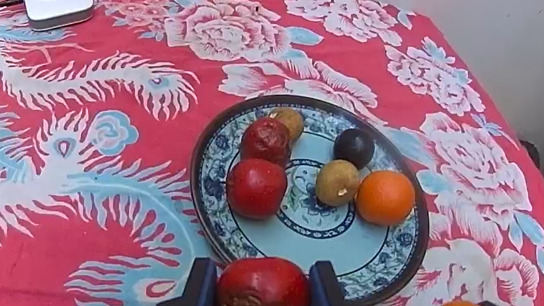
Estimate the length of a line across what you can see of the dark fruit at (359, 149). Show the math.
Physical span ≈ 2.5 cm
Opposite edges: (337, 138), (372, 155)
Apparent span = √((372 - 337)² + (155 - 138)²) = 39 px
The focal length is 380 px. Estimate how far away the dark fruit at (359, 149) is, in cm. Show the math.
Distance from the camera = focal length · physical span / apparent span = 380 · 2.5 / 39 = 24.4 cm
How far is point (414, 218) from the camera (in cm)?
22.5
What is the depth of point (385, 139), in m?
0.26
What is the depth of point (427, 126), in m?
0.31
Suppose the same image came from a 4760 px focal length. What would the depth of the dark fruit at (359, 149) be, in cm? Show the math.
Distance from the camera = focal length · physical span / apparent span = 4760 · 2.5 / 39 = 305.1 cm
